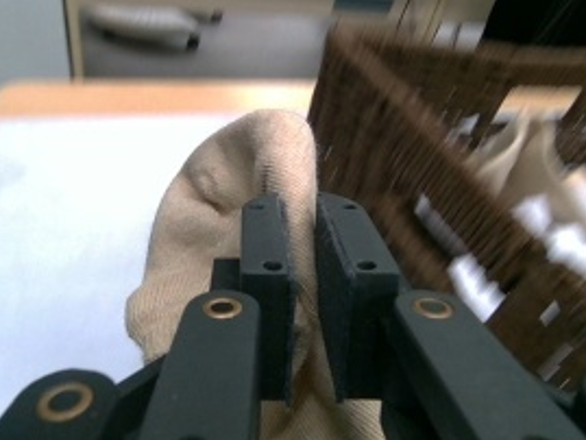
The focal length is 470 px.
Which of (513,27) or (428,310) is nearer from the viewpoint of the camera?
(428,310)

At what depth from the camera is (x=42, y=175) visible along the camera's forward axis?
0.309 m

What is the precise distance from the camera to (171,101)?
1.416ft

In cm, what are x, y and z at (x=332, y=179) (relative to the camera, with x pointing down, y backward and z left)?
(-2.3, -27.6, -2.2)

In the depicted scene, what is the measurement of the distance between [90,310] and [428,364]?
0.730 feet

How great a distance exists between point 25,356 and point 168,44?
189.1 centimetres

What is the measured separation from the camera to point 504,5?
157.5 centimetres

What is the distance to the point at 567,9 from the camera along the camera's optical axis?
4.601ft

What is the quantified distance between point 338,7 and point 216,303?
1623 millimetres

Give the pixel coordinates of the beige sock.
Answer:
(223, 216)

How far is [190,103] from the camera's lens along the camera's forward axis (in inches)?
17.18

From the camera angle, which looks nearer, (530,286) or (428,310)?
(428,310)

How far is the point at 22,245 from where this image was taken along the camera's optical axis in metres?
0.264

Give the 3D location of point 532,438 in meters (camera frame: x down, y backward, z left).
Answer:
(0.023, -0.052, -0.025)

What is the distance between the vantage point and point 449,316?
0.071 metres

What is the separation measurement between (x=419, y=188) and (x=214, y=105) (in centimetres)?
28.5

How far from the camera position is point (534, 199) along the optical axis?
1.062 ft

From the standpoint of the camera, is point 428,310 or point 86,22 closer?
point 428,310

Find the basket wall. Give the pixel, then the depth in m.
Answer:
(465, 164), 0.186 m
